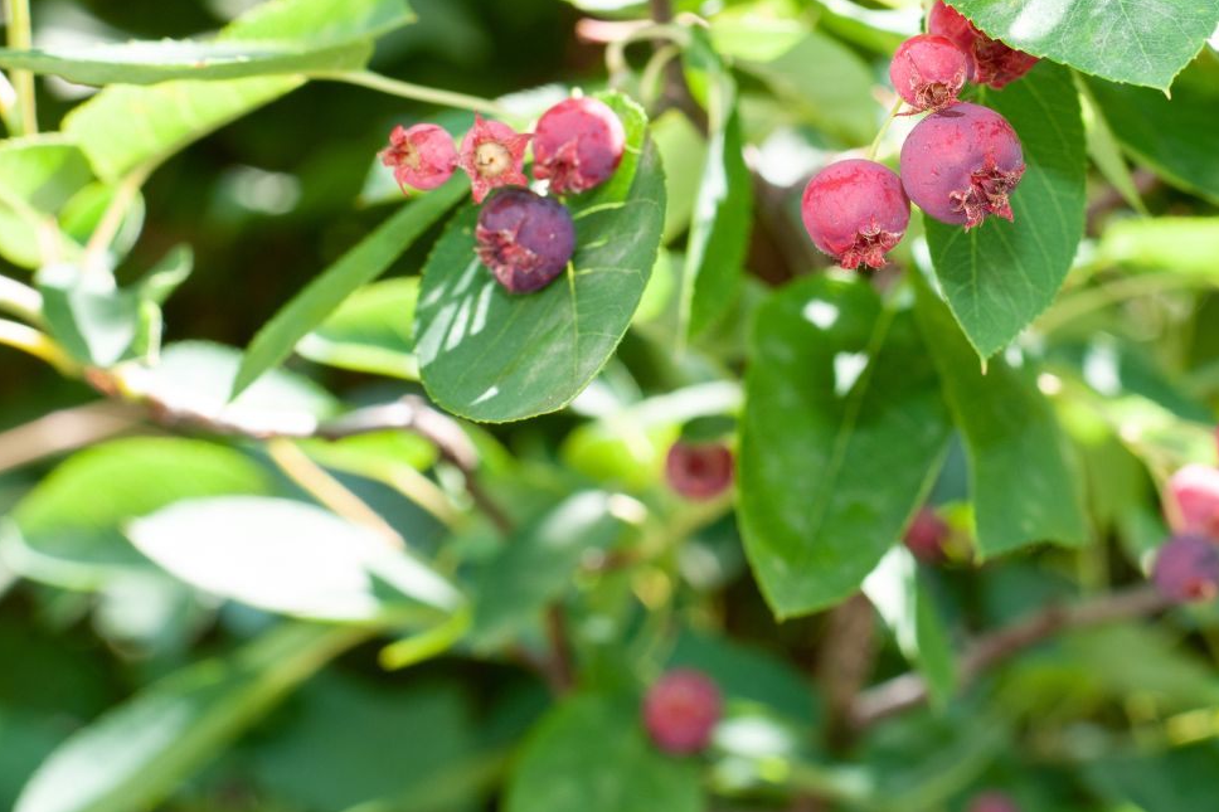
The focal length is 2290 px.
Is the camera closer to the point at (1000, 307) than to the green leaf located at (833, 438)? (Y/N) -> Y.
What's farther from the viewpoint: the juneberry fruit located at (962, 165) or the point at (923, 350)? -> The point at (923, 350).
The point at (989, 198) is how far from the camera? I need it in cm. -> 19.1 centimeters.
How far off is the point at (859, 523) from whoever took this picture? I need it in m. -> 0.234 meters.
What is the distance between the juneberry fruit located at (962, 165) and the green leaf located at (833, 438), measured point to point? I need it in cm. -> 5.9 centimeters.
